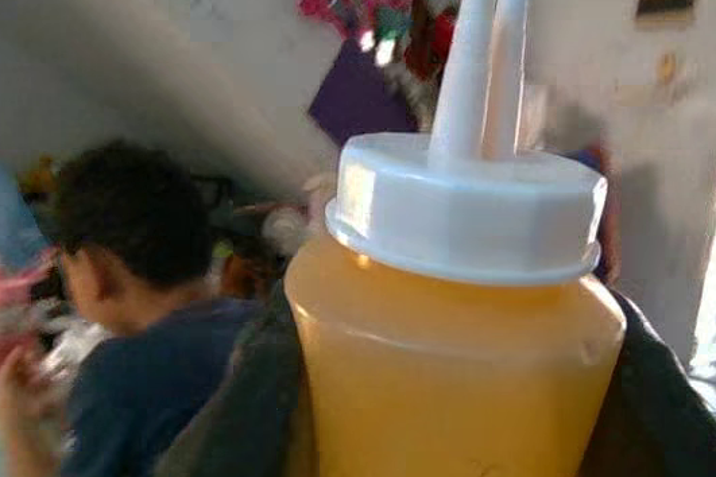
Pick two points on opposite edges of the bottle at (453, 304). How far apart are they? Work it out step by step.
Physical size ~ 3.9 cm
Edges: (297, 321), (603, 289)
Apparent size = sqrt((603 - 297)**2 + (321 - 289)**2) = 308 px
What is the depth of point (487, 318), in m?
0.06
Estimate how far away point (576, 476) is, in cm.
7.8
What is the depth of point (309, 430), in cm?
6.5
